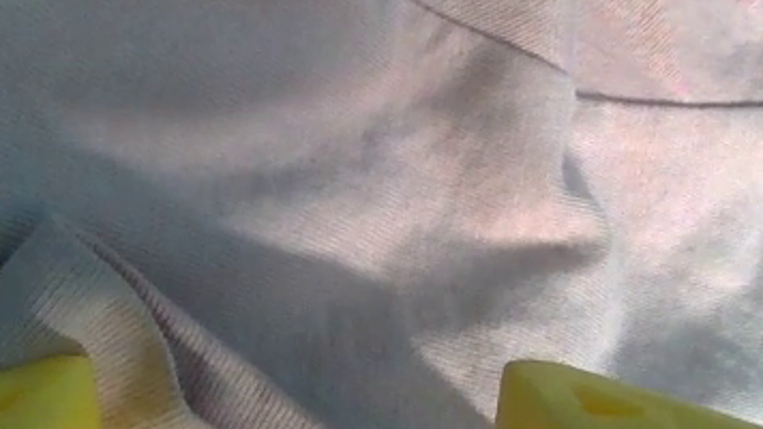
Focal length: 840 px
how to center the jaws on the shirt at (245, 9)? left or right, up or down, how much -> 8 millimetres left, 30 millimetres up.
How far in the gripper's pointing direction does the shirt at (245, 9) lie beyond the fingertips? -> Approximately 43 millimetres.
